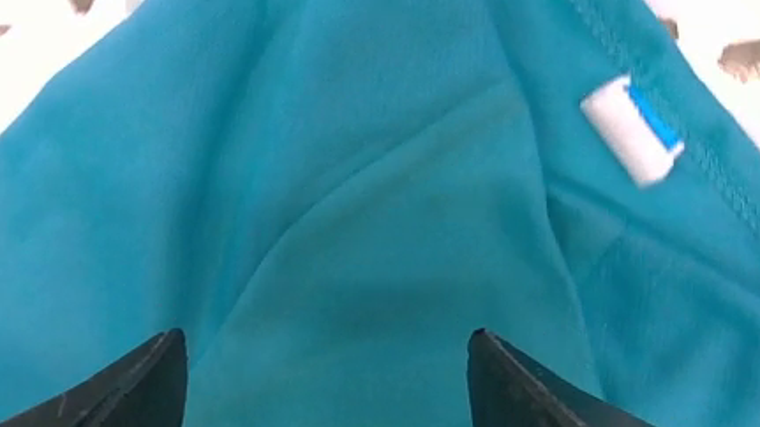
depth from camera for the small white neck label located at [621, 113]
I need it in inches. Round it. Estimated at 7 in.
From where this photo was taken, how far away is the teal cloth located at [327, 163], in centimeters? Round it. The camera is 18 cm from the teal cloth located at [327, 163].
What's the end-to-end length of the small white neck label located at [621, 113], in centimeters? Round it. Probably 3 cm.
